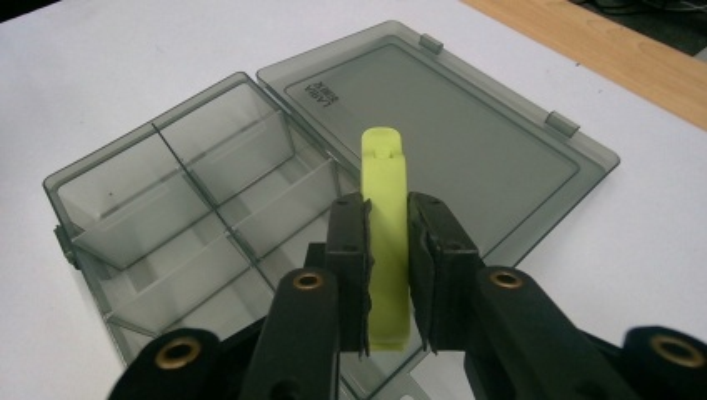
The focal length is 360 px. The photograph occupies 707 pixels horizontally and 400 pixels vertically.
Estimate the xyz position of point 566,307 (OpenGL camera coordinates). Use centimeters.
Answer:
(11.0, -5.4, -18.4)

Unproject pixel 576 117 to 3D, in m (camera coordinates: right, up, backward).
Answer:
(0.153, 0.057, -0.245)

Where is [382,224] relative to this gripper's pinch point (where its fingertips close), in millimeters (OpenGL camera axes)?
(-1, 2, 22)

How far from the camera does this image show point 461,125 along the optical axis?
240 millimetres

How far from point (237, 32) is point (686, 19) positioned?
170.4cm

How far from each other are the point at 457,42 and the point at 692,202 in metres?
0.19

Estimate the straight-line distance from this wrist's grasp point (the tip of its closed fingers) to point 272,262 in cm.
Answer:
11.0

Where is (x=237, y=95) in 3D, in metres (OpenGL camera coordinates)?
(-0.073, 0.067, -0.230)

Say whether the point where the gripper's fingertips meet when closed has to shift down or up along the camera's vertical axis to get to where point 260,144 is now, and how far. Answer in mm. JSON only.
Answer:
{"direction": "up", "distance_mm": 42}

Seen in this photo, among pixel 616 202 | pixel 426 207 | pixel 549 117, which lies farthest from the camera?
pixel 549 117

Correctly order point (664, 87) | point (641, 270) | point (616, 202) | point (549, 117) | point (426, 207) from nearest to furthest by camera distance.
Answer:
point (426, 207), point (641, 270), point (616, 202), point (549, 117), point (664, 87)

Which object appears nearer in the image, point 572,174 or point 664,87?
point 572,174

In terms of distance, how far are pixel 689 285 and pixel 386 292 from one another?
19.4 centimetres

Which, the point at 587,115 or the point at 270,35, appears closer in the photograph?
the point at 587,115

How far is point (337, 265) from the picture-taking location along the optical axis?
0.241 feet

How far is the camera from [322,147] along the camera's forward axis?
0.644 feet

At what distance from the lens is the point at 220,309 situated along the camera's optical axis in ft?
0.64

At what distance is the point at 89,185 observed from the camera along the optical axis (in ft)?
0.68

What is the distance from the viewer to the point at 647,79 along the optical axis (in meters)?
0.28

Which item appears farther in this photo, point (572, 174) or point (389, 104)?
point (389, 104)

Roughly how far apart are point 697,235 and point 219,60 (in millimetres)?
347

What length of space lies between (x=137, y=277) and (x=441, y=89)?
0.23 meters

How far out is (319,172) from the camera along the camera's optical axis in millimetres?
188

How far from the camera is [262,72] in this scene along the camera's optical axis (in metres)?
0.24

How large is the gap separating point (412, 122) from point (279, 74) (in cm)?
9.8

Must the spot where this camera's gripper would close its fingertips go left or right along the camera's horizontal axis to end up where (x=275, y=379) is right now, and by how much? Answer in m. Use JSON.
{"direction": "left", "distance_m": 0.019}

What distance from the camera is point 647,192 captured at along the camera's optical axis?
21.3 centimetres
